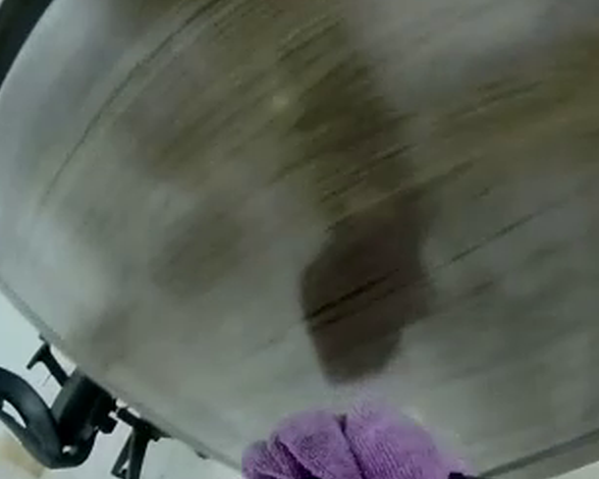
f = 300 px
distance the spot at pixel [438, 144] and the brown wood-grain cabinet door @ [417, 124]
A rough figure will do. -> 1cm.
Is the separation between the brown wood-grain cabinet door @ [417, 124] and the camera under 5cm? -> No.
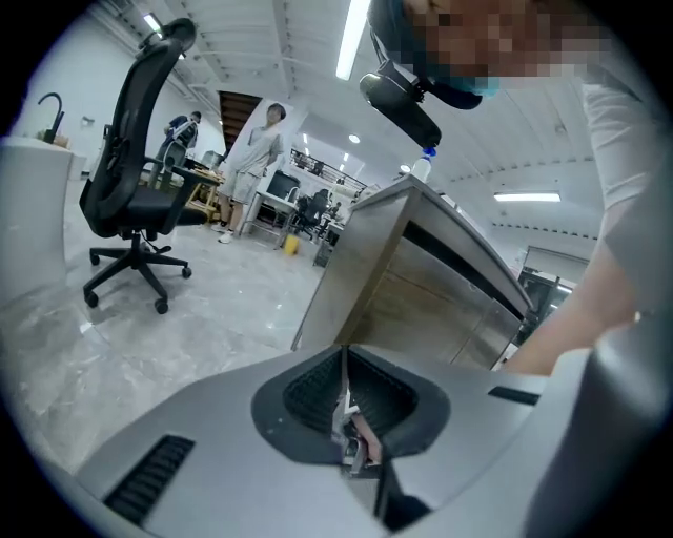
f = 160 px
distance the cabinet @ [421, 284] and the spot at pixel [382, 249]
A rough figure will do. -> 10cm.
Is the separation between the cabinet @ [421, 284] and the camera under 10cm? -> No.
